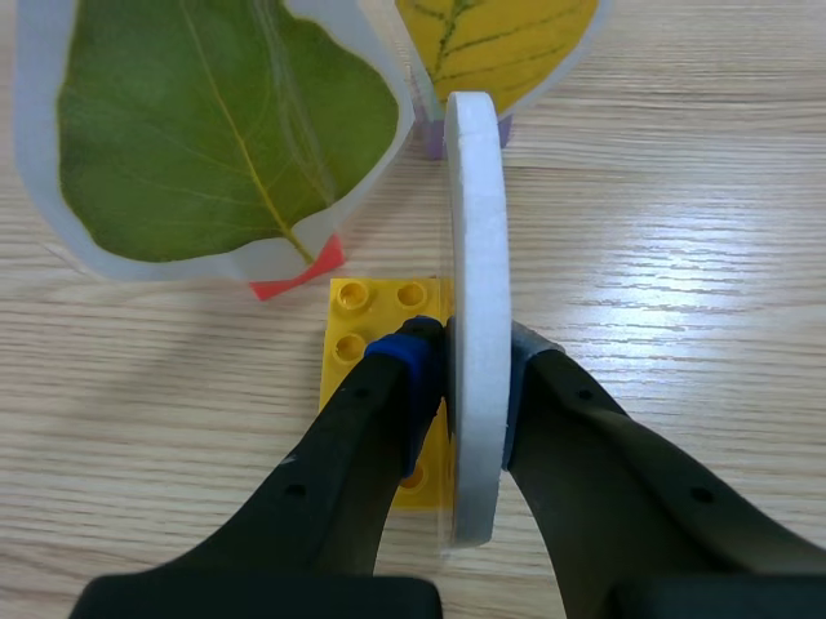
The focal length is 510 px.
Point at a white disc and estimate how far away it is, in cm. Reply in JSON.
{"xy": [480, 347], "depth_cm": 9.8}
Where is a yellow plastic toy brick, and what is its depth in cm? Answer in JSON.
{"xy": [368, 308], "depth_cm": 18.4}
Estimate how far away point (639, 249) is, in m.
0.176
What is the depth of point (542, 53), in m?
0.152
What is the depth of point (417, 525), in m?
0.143
